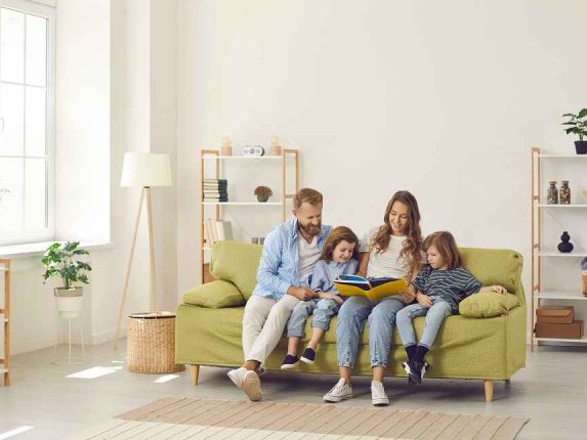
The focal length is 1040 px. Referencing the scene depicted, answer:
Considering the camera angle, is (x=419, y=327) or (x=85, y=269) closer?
(x=419, y=327)

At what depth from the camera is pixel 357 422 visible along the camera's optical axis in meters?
4.67

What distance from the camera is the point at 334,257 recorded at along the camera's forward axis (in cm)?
557

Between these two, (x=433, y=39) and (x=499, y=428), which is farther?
(x=433, y=39)

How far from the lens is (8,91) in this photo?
274 inches

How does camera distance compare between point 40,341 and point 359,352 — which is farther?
point 40,341

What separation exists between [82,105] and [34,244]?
105cm

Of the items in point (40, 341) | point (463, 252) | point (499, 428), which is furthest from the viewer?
point (40, 341)

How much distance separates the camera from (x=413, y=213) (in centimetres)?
549

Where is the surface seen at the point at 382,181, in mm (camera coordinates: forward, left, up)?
(7404, -636, 274)

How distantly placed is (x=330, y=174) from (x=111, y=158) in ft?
5.15

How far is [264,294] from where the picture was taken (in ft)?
18.2

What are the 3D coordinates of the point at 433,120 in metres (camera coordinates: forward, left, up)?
(7.27, -0.99, 0.70)

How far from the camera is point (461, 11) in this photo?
23.6 ft

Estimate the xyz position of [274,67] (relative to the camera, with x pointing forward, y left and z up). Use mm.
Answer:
(7694, 144, 1133)

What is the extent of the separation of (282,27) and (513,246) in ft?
7.66

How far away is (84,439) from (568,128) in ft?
13.2

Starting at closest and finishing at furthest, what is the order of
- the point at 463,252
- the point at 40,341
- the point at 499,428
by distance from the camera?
1. the point at 499,428
2. the point at 463,252
3. the point at 40,341

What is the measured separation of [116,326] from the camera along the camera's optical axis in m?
7.50

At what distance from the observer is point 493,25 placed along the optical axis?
712 cm

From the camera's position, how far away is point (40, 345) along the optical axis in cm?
691

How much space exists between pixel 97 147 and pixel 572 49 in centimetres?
336

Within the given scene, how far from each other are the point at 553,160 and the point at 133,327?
3.05 metres
